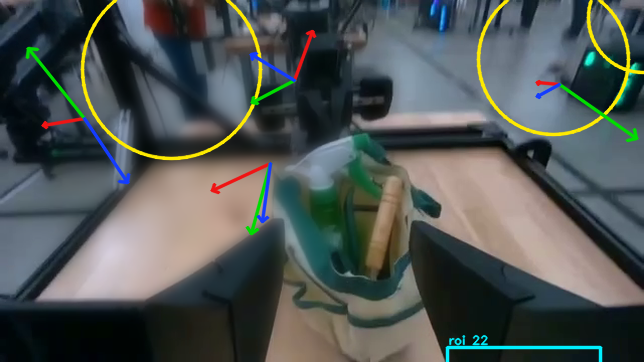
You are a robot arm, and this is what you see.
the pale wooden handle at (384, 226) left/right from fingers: 5.1cm to the right.
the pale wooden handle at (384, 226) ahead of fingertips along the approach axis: 18.5cm.
